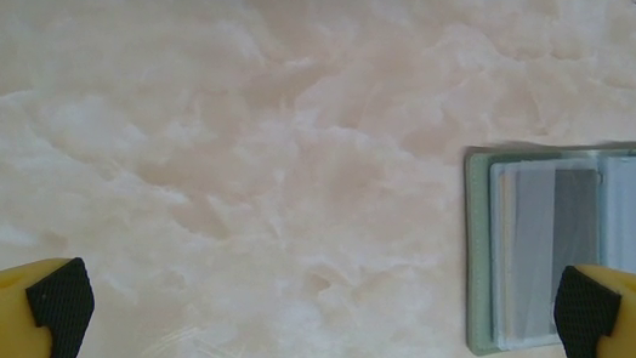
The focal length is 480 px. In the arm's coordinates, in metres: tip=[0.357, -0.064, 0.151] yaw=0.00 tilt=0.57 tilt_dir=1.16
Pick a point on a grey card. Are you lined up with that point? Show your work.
Grey card: pixel (552, 242)
Going straight down, the gripper lands at: (250, 202)
Gap right in the image ≈ 0.160 m
Gap up in the image ≈ -0.023 m
Image right, in the arm's axes = (cos(yaw), sin(yaw)) = (cos(0.00), sin(0.00)) = (1.000, 0.000)
Image up, in the arm's axes = (-sin(yaw), cos(yaw)) = (0.000, 1.000)
Move = gap right × image right + gap up × image up = 0.160 × (1.000, 0.000) + (-0.023) × (0.000, 1.000) = (0.160, -0.023) m
Target = tip + move = (0.357, -0.064) + (0.160, -0.023) = (0.517, -0.087) m
Distance to move = √(0.160² + (-0.023)²) = 0.162 m
Lined up (within 0.02 m)? 0.162 ≥ 0.02, so no
